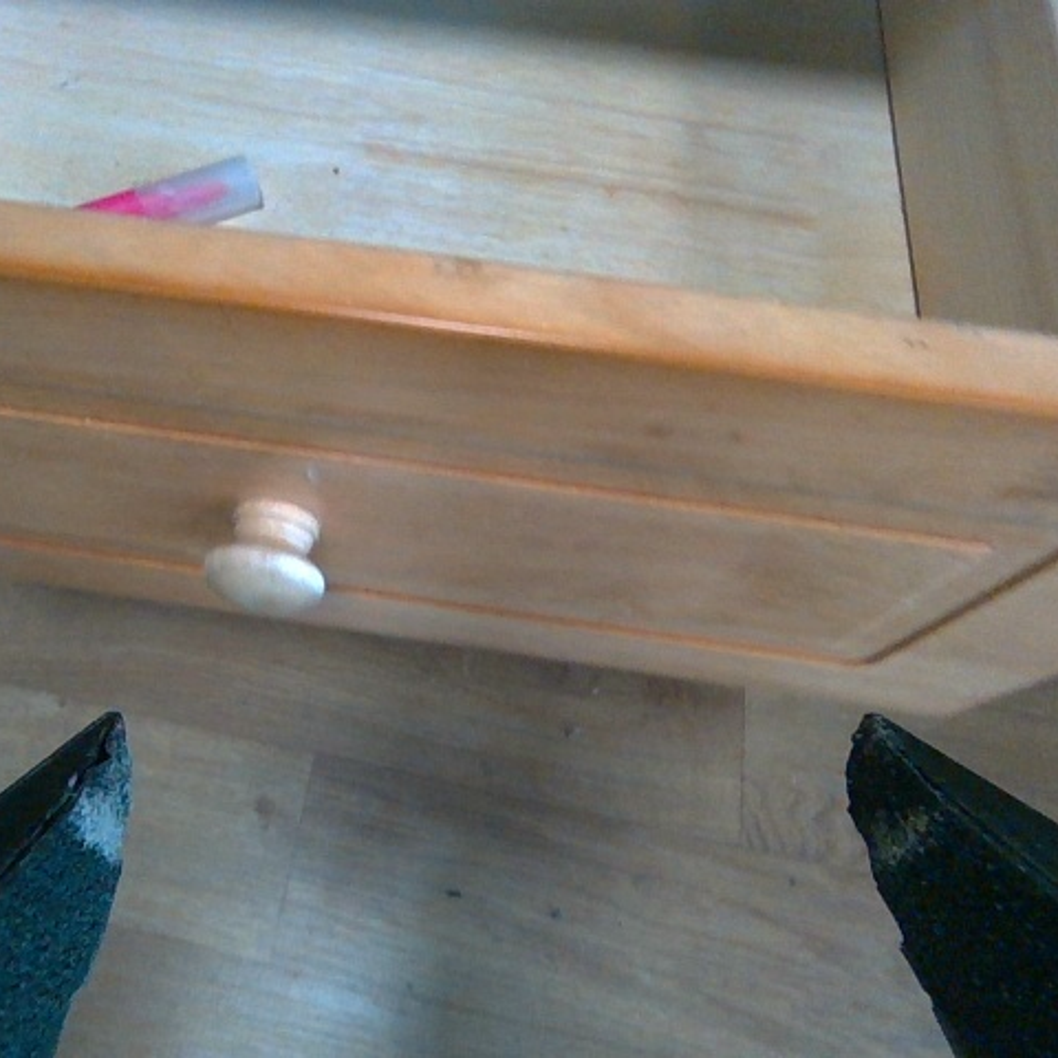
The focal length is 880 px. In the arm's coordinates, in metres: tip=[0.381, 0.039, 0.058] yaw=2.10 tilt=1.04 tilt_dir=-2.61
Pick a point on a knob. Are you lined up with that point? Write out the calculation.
Knob: at (265, 558)
Going straight down, the gripper lands at: (413, 963)
Gap right in the image ~ -0.034 m
Gap up in the image ~ 0.050 m
Image right, in the arm's axes = (cos(yaw), sin(yaw)) = (cos(2.10), sin(2.10)) = (-0.505, 0.863)
Image up, in the arm's axes = (-sin(yaw), cos(yaw)) = (-0.863, -0.505)
Move = gap right * image right + gap up * image up = -0.034 * (-0.505, 0.863) + 0.050 * (-0.863, -0.505) = (-0.026, -0.055) m
Goal = tip + move = (0.381, 0.039) + (-0.026, -0.055) = (0.355, -0.016) m
Distance to move = sqrt((-0.026)**2 + (-0.055)**2) = 0.061 m
Lined up (within 0.02 m)? 0.061 >= 0.02, so no
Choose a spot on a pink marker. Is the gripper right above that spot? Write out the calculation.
Pink marker: at (168, 197)
Going straight down, the gripper lands at: (413, 963)
Gap right in the image ~ -0.077 m
Gap up in the image ~ 0.183 m
Image right, in the arm's axes = (cos(yaw), sin(yaw)) = (cos(2.10), sin(2.10)) = (-0.505, 0.863)
Image up, in the arm's axes = (-sin(yaw), cos(yaw)) = (-0.863, -0.505)
Move = gap right * image right + gap up * image up = -0.077 * (-0.505, 0.863) + 0.183 * (-0.863, -0.505) = (-0.119, -0.159) m
Goal = tip + move = (0.381, 0.039) + (-0.119, -0.159) = (0.262, -0.120) m
Distance to move = sqrt((-0.119)**2 + (-0.159)**2) = 0.199 m
Lined up (within 0.02 m)? 0.199 >= 0.02, so no
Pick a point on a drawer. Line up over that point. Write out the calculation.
Drawer: at (355, 331)
Going straight down, the gripper lands at: (413, 963)
Gap right in the image ~ -0.014 m
Gap up in the image ~ 0.057 m
Image right, in the arm's axes = (cos(yaw), sin(yaw)) = (cos(2.10), sin(2.10)) = (-0.505, 0.863)
Image up, in the arm's axes = (-sin(yaw), cos(yaw)) = (-0.863, -0.505)
Move = gap right * image right + gap up * image up = -0.014 * (-0.505, 0.863) + 0.057 * (-0.863, -0.505) = (-0.042, -0.041) m
Goal = tip + move = (0.381, 0.039) + (-0.042, -0.041) = (0.339, -0.002) m
Distance to move = sqrt((-0.042)**2 + (-0.041)**2) = 0.059 m
Lined up already (within 0.02 m)? 0.059 >= 0.02, so no
